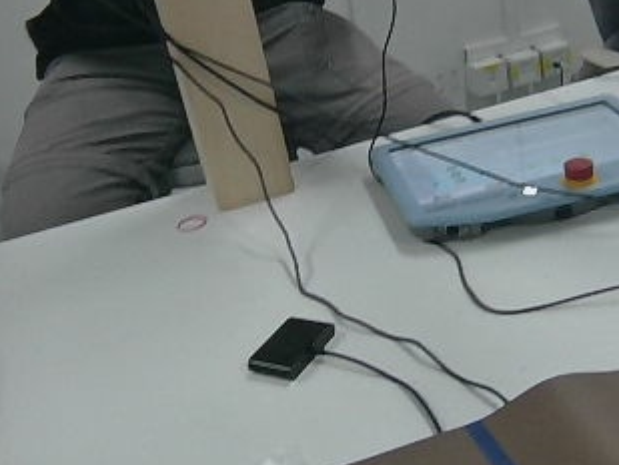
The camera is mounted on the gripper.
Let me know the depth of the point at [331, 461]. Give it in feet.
about 2.2 ft

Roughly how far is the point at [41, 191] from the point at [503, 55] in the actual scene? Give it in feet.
about 5.4 ft

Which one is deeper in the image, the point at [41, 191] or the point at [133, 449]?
the point at [41, 191]

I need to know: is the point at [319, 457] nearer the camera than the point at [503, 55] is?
yes

